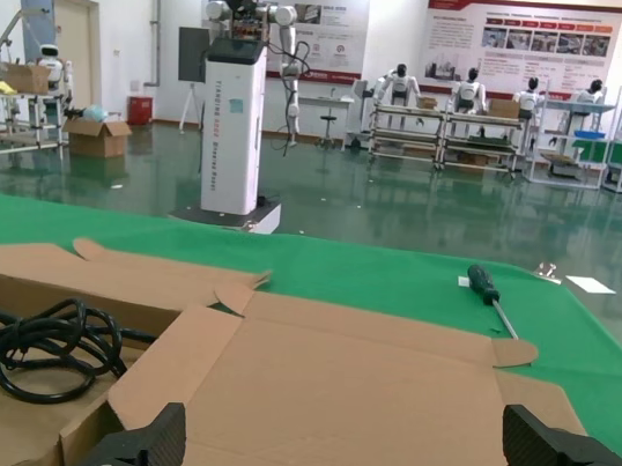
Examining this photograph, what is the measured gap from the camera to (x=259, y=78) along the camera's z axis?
8.123ft

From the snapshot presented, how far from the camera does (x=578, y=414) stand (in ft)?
1.380

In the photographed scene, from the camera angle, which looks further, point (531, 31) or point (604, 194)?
point (531, 31)

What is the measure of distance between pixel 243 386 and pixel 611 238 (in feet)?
14.610

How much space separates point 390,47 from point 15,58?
4.798 metres

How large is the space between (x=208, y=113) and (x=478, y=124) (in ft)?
15.612

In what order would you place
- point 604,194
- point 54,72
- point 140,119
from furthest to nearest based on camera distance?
point 140,119 → point 604,194 → point 54,72

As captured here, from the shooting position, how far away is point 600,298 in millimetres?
2737

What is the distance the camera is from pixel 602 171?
552.1cm

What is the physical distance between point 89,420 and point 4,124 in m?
5.368

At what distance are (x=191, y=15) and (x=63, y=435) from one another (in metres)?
7.461

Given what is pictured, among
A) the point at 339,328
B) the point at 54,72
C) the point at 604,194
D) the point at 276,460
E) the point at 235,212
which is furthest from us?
the point at 604,194

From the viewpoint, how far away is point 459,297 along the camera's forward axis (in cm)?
64.3

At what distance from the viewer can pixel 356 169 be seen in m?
5.566

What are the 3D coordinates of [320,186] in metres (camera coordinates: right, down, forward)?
(0.100, -0.474, 4.641)

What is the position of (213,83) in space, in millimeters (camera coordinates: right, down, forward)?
(-525, -801, 2417)

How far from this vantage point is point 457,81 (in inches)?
249.64

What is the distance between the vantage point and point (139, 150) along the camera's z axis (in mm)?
5380

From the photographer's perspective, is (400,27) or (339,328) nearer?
(339,328)

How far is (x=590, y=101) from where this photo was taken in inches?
230.57

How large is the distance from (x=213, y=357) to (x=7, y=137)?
522.8cm

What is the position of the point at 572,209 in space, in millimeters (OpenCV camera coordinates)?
(2732, -242, 4696)

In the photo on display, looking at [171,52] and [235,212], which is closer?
[235,212]
